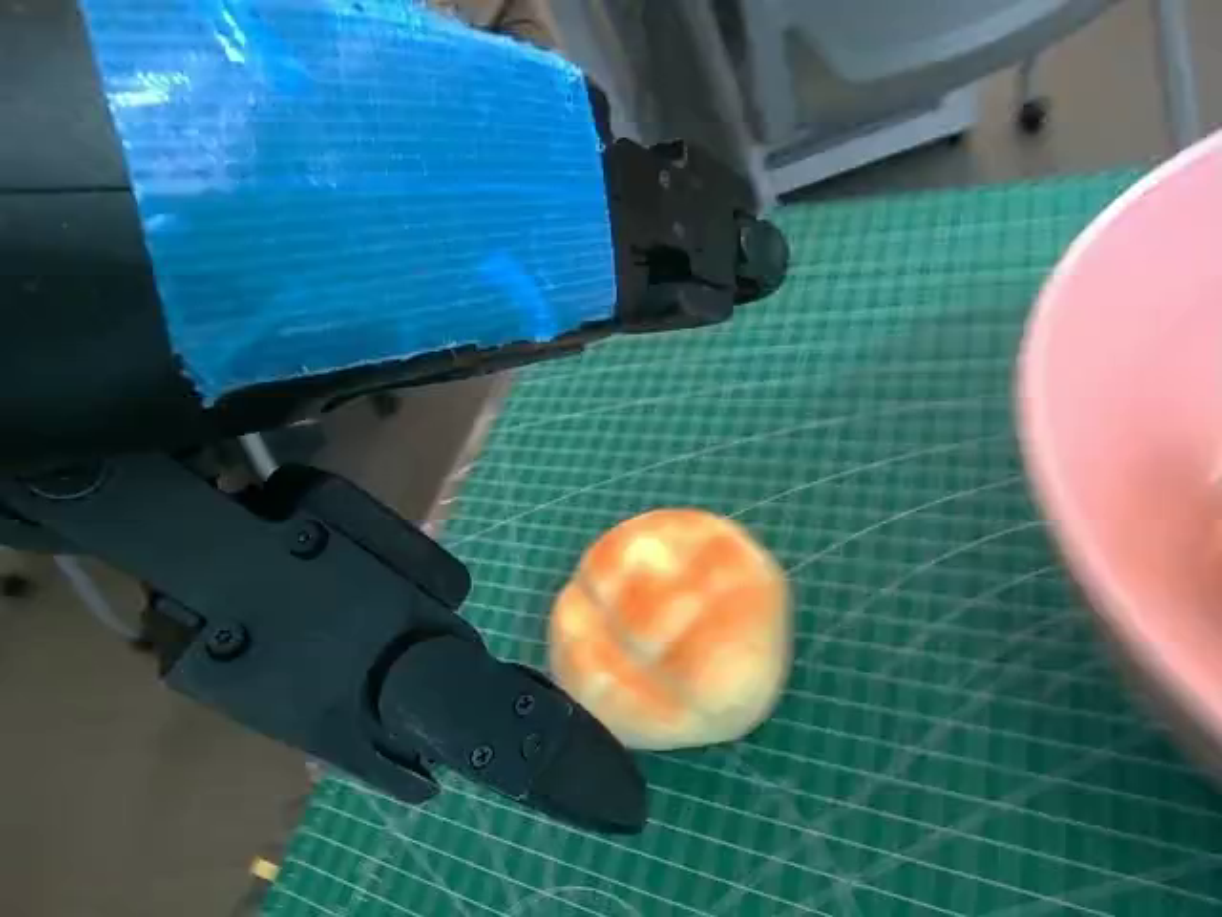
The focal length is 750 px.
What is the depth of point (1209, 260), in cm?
19.0
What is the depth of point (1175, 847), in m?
0.182
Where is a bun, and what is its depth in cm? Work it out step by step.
Position in the image: (673, 627)
Edges: (548, 629), (791, 629)
Span in the image = 791 - 548 = 243 px
Real span ≈ 7.6 cm
Distance from the camera = focal length · real span / span in the image = 750 · 7.6 / 243 = 23.5 cm
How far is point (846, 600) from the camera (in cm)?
24.9
